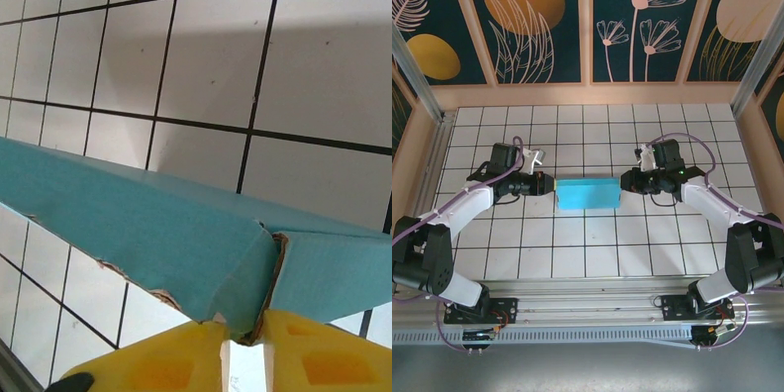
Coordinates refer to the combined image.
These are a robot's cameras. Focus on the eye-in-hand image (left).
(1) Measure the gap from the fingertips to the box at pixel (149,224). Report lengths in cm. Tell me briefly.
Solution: Straight-line range from the fingertips to the box at pixel (149,224): 4.2 centimetres.
